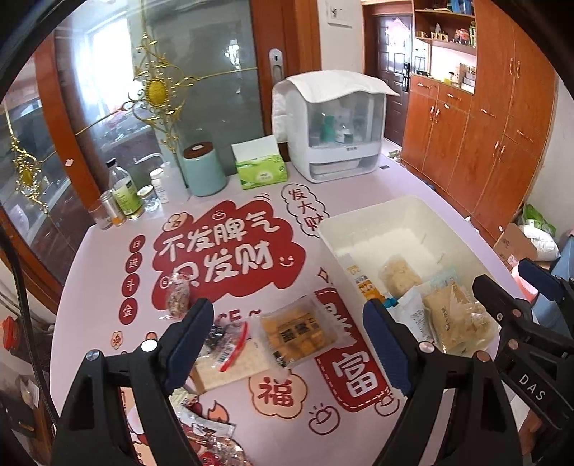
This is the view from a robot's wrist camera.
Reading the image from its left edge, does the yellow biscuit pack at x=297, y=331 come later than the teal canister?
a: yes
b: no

a

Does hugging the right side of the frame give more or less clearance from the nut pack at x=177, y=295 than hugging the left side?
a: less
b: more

b

